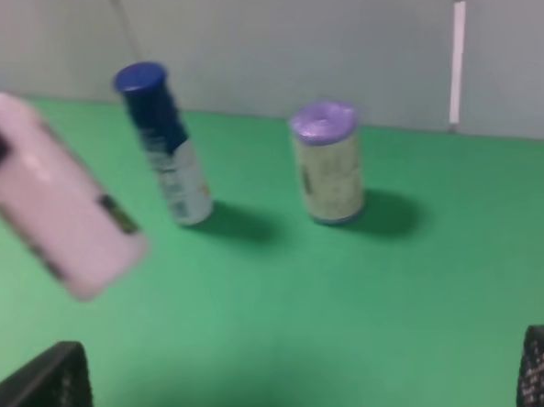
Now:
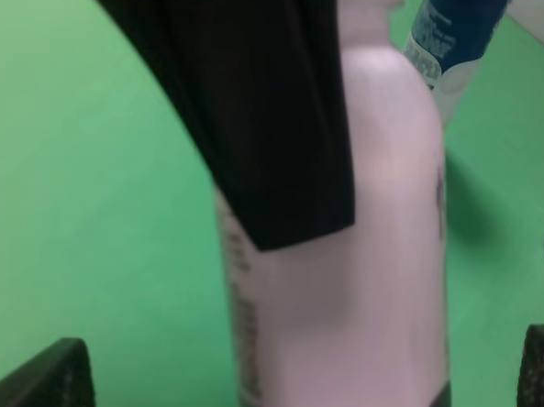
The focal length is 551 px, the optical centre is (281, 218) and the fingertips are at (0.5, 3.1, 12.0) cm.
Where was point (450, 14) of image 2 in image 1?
[149, 125]
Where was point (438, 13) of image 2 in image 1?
[143, 130]
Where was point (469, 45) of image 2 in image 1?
[173, 135]
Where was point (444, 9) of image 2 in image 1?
[144, 126]
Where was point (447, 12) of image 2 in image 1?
[147, 126]
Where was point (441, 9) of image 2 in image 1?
[143, 127]
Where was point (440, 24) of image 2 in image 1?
[149, 134]
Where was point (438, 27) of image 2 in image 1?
[149, 136]
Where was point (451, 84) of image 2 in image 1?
[185, 161]
